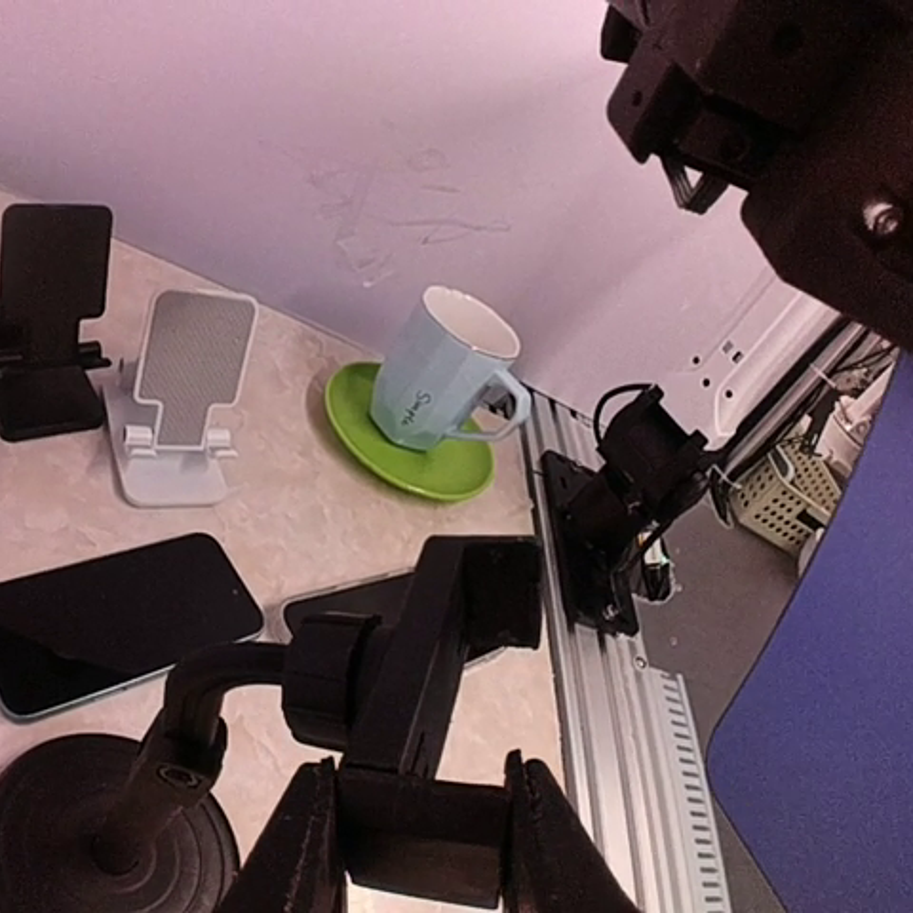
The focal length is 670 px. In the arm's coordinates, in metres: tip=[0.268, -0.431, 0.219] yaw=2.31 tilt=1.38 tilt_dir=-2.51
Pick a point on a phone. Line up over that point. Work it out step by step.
Phone: at (65, 636)
Going straight down, the gripper lands: below the image
Offset right in the image ≈ -0.082 m
Offset up in the image ≈ 0.129 m
Image right, in the arm's axes = (cos(yaw), sin(yaw)) = (cos(2.31), sin(2.31)) = (-0.674, 0.739)
Image up, in the arm's axes = (-sin(yaw), cos(yaw)) = (-0.739, -0.674)
Move = offset right × image right + offset up × image up = -0.082 × (-0.674, 0.739) + 0.129 × (-0.739, -0.674) = (-0.040, -0.148) m
Target = tip + move = (0.268, -0.431) + (-0.040, -0.148) = (0.228, -0.579) m
Length of the move = √((-0.040)² + (-0.148)²) = 0.153 m
Lined up to begin with (within 0.02 m)? 0.153 ≥ 0.02, so no
